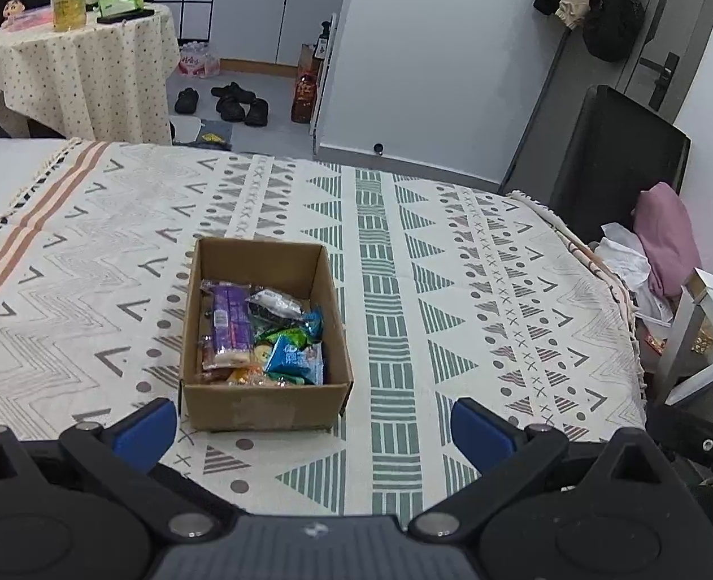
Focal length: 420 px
In camera coordinates, the spot at pixel (x=362, y=285) has a depth of 61 centimeters.
In this image, the depth of the spot at pixel (x=10, y=10) is roughly 67 centimeters.
The spot at pixel (x=552, y=116) and the spot at pixel (x=140, y=261) are 168 centimeters apart.
In the comparison between the spot at pixel (x=140, y=261) and the spot at pixel (x=118, y=8), the closer to the camera is the spot at pixel (x=140, y=261).
Measured from the camera, the spot at pixel (x=190, y=116) is 189 centimeters away.
The distance between the lens and the spot at pixel (x=537, y=68) is 152 centimeters.
The spot at pixel (x=552, y=116) sits 155 centimeters from the camera.
